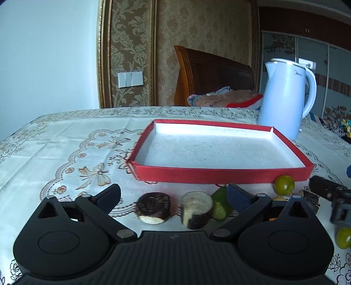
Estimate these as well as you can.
* **sensor-to-green wedge at pixel (220,207) distance:** 168 millimeters
* **the white electric kettle at pixel (285,98) rearward offset from the shallow red tray at pixel (219,173):** 146 millimeters
* **the wooden headboard at pixel (210,82) camera distance:** 1408 millimeters
* **the green wedge at pixel (220,207)–the wooden headboard at pixel (210,82) distance:** 1426 millimeters
